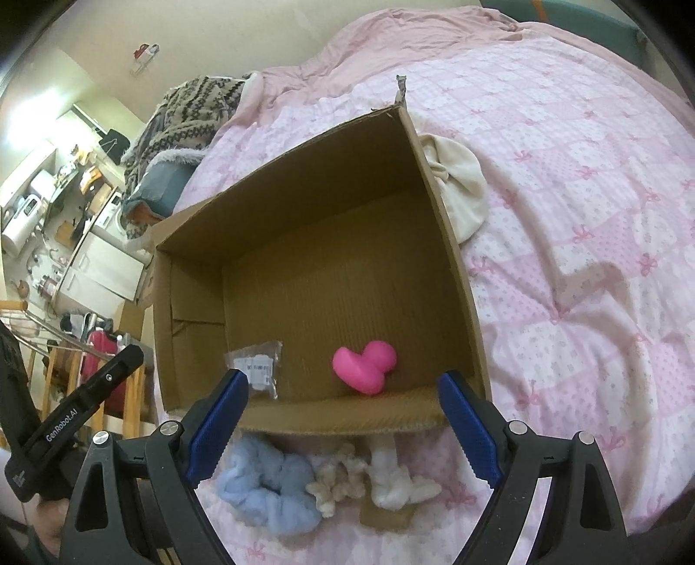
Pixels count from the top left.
Q1. Any idea how far the pink squishy toy at (363, 364) is from the spot at (322, 335) (cm)? A rough figure will do. Write numbers in words.
A1. Seven centimetres.

Q2. Any idea how far the light blue scrunchie at (269, 489) is from the spot at (275, 412) (cm)? A rough figure will do. Write numbers in words.
A2. Seven centimetres.

Q3. Any idea how far the spot at (321, 111) is from the spot at (288, 267) (cm)? A rough figure will do. Write numbers in words.
A3. Sixty centimetres.

Q4. Any idea how far the spot at (339, 261) is from the spot at (125, 247) (cm)? A rough figure will do. Write numbers in words.
A4. Ninety-seven centimetres.

Q5. The pink squishy toy at (363, 364) and the spot at (322, 335): which is further from the camera?
A5. The spot at (322, 335).

Q6. Who's closer to the camera, the light blue scrunchie at (269, 489) or the spot at (199, 368)?
A6. The light blue scrunchie at (269, 489).

